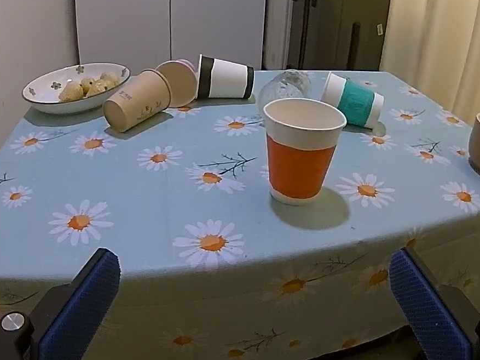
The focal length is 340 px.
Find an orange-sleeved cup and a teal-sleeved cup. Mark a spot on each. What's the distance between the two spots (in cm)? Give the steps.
Orange-sleeved cup: at (305, 148), depth ≈ 29.5 cm
Teal-sleeved cup: at (357, 101), depth ≈ 47.1 cm
Gap across the image ≈ 12.6 cm
Depth gap = 47.1 - 29.5 = 17.6 cm
Distance = sqrt(gap across the image^2 + depth gap^2) = sqrt(12.6^2 + 17.6^2) = 21.6 cm
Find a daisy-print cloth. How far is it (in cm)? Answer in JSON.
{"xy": [238, 282], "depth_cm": 27.5}
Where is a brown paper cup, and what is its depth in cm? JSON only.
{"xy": [144, 96], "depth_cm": 44.3}
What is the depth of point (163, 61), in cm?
171.0
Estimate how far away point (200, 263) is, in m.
0.26
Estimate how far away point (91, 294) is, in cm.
8.3
